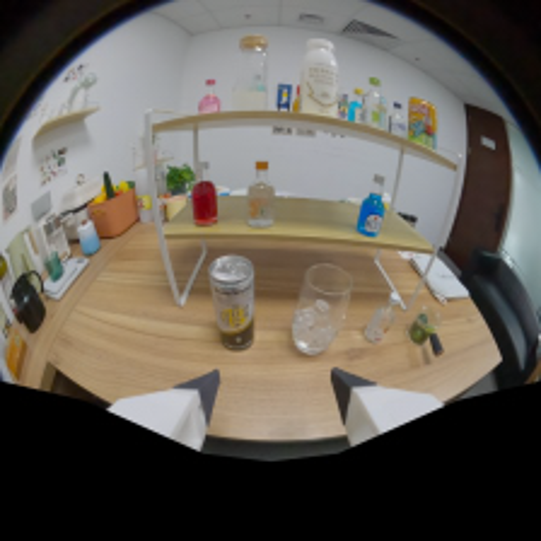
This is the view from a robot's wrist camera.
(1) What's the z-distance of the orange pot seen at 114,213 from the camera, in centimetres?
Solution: 56.9 centimetres
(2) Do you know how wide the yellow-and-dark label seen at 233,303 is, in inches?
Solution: 1.9 inches
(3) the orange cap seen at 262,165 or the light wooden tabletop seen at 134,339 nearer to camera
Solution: the orange cap
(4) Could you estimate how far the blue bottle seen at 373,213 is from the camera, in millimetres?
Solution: 286 millimetres
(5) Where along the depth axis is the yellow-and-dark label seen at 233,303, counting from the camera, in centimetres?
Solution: 25.0 centimetres
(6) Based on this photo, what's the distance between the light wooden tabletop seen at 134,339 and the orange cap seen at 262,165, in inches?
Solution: 14.1 inches
